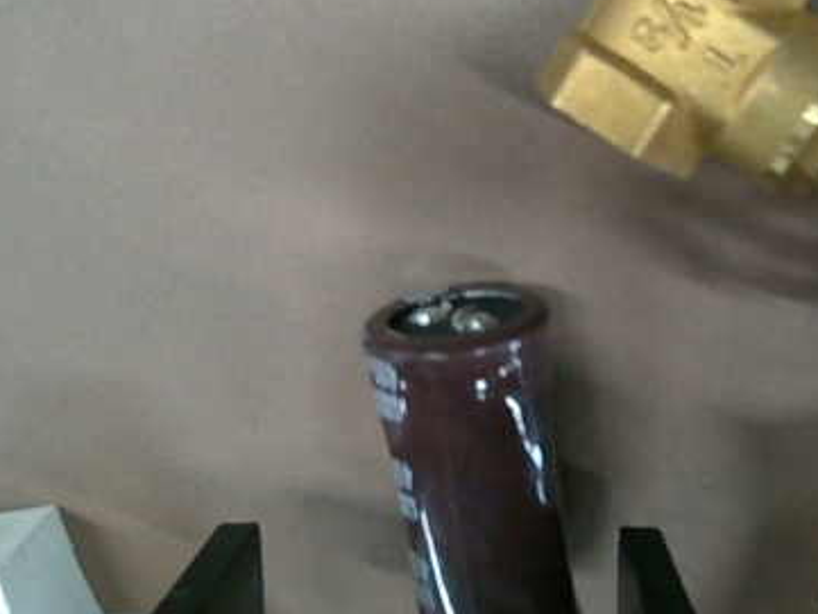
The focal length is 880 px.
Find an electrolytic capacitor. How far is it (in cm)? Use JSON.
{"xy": [456, 354], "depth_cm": 12.8}
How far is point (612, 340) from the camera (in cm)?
15.2
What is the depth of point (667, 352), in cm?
15.1
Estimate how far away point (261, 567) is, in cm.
17.3
